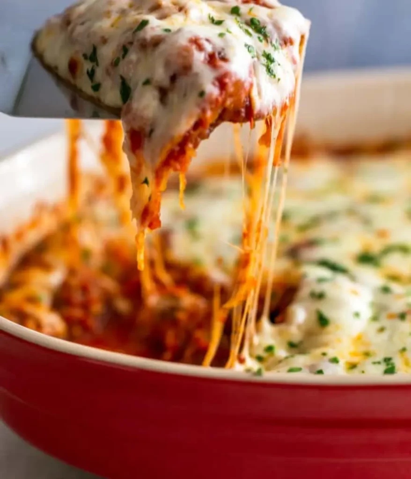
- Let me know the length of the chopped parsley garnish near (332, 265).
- About 0.6 in
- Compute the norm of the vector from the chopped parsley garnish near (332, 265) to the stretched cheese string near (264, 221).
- About 3.1 in
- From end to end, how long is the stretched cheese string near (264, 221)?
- About 5.1 in
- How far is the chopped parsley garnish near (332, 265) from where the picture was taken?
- About 19.1 in
